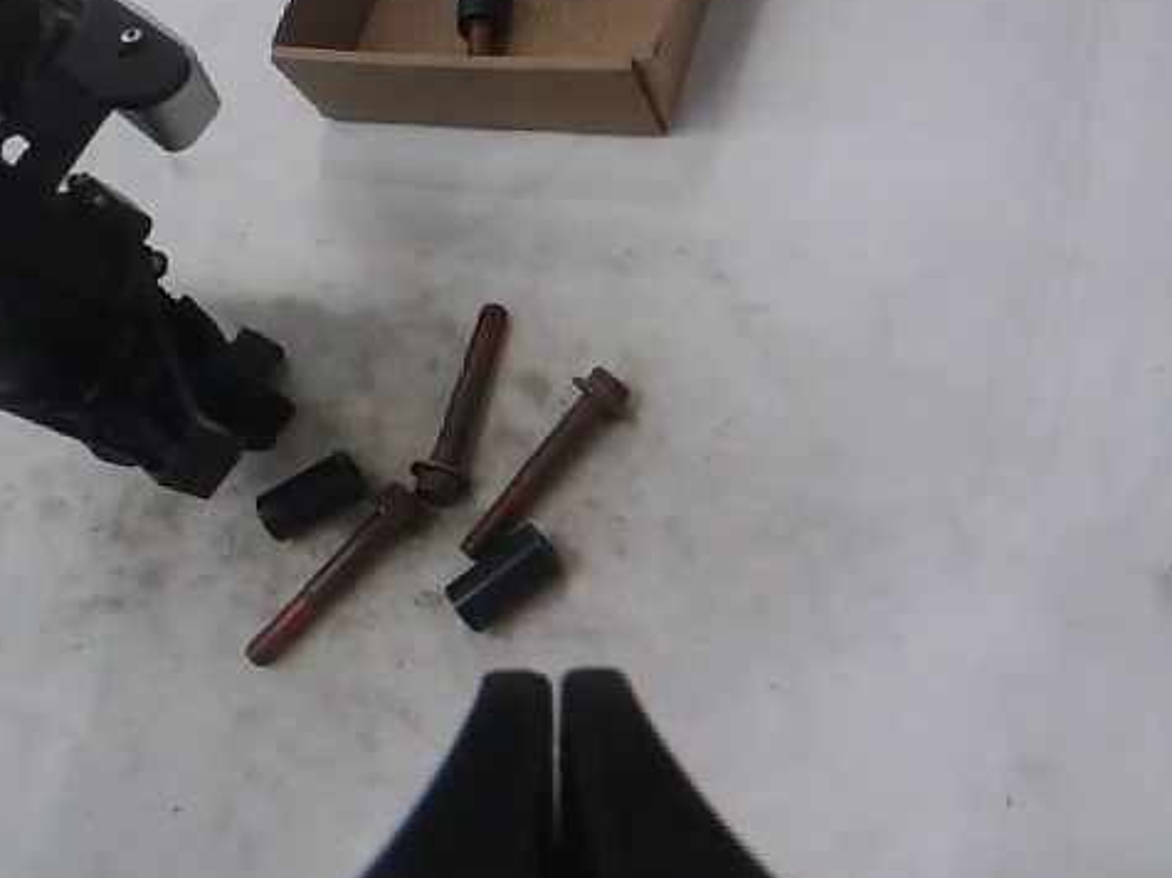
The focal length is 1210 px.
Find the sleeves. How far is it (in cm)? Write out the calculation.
Position in the image: (507, 578)
Opposite edges: (459, 618), (549, 541)
Size in pixels = sqrt((549 - 459)**2 + (618 - 541)**2) = 118 px
Real size ~ 3.7 cm
Distance = focal length * real size / size in pixels = 1210 * 3.7 / 118 = 37.9 cm
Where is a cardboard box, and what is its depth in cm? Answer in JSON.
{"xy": [615, 87], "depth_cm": 41.8}
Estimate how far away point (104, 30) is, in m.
0.320
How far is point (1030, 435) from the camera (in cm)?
35.4
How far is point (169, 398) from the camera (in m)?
0.360
